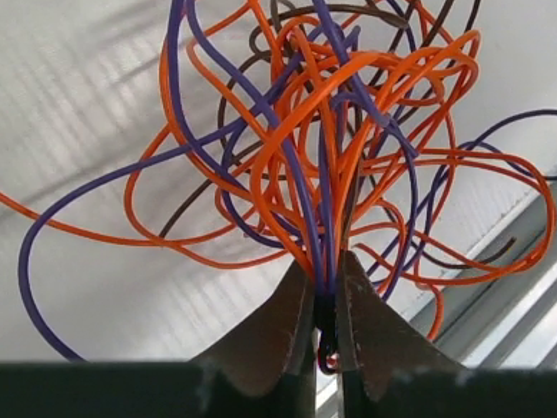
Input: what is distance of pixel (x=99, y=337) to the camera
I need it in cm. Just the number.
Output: 18.0
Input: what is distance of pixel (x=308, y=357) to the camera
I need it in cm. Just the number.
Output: 8.9
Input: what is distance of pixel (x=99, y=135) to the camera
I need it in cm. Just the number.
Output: 17.6
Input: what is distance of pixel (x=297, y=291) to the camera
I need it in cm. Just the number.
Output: 11.1
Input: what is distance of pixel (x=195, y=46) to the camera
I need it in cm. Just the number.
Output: 18.6
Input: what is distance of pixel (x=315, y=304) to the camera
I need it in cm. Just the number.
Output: 11.4
